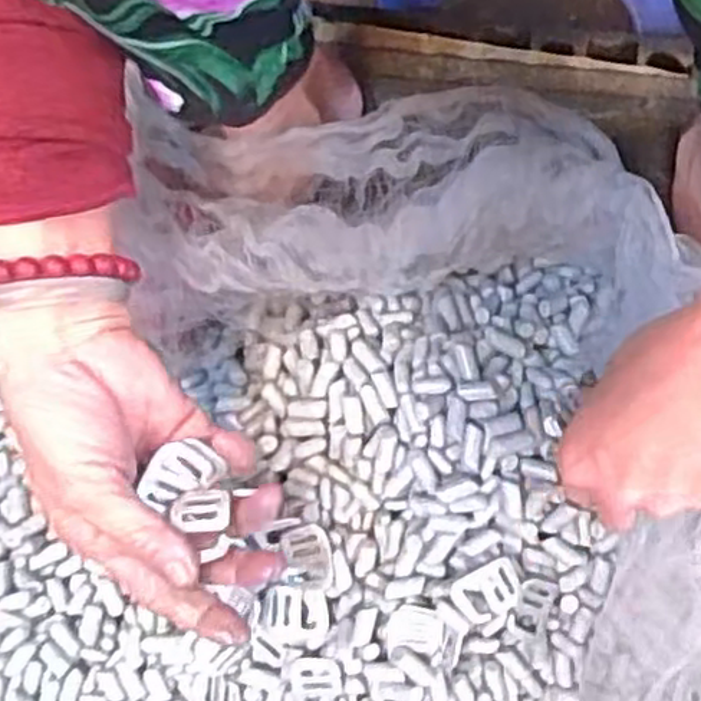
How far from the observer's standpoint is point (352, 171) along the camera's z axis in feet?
1.55

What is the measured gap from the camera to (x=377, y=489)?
17.57 inches

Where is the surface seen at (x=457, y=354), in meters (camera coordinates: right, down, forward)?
(0.055, 0.003, 0.444)

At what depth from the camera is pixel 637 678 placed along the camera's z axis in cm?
43.6

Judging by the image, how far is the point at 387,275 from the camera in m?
0.45

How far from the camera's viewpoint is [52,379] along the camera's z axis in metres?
0.37

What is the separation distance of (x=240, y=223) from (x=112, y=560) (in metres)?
0.17

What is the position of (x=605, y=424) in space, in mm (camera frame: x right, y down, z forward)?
(101, 29, 337)

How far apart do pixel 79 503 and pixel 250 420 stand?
5.59 inches

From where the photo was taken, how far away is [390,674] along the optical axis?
17.03 inches

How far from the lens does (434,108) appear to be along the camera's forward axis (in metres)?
0.46

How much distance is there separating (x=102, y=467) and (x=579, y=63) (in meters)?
0.39

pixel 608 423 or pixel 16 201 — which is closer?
pixel 608 423

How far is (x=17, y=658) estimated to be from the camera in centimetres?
47.5

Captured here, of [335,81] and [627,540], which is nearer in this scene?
[627,540]

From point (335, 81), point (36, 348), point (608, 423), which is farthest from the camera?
point (335, 81)

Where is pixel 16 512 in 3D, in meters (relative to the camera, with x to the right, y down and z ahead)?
(-0.175, 0.089, 0.514)

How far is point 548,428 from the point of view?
0.42 metres

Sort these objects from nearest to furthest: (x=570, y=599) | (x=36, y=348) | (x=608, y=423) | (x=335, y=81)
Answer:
(x=608, y=423) → (x=36, y=348) → (x=570, y=599) → (x=335, y=81)

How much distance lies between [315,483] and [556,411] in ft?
0.42

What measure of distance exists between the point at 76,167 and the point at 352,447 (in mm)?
176

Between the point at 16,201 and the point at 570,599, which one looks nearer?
the point at 16,201

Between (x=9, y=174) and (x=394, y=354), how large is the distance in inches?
7.40
